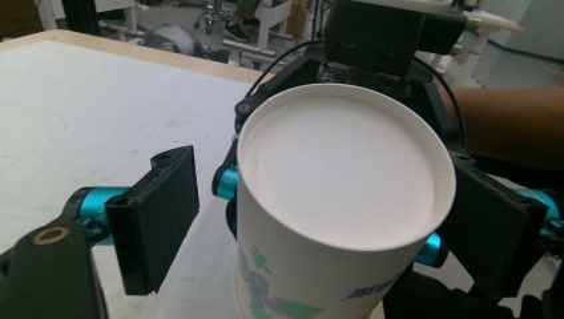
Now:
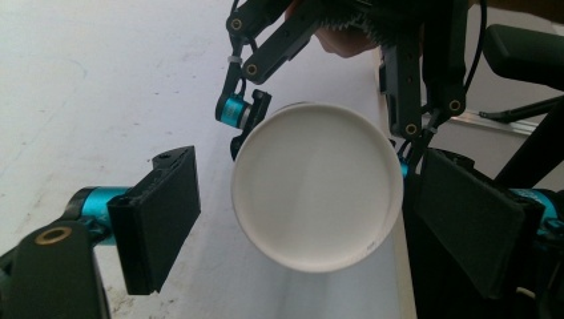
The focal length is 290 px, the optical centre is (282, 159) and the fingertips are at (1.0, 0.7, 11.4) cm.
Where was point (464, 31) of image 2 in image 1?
[443, 104]
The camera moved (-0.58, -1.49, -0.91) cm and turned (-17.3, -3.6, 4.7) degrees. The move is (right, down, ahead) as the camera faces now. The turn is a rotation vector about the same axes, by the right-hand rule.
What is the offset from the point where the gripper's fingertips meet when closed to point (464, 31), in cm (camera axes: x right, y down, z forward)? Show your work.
Match in image 1: (443, 104)
Lens distortion: small
Without the rotation = (443, 104) rotated by (17.3, 3.6, -4.7) degrees = (480, -17)
Parallax in y = -17 - 31 = -48 px
Pixels from centre = -17 - 159 = -176 px
Depth = (focal length * move down - pixels from centre * move ahead) / parallax = (290 * (-1.49) - (-176) * (-0.91)) / (-48) = (-432.1 - 160.16) / (-48) = -592.26 / (-48) = 12.3 cm
Right of the camera ~ 7.9 cm
Down from the camera ~ -5.5 cm
From the fingertips = (right, down, depth) - fingertips = (7.9, -5.5, 12.3) - (1.0, 0.7, 11.4) = (6.9, -6.2, 0.9) cm
Would closing now pinch that exact spot? no
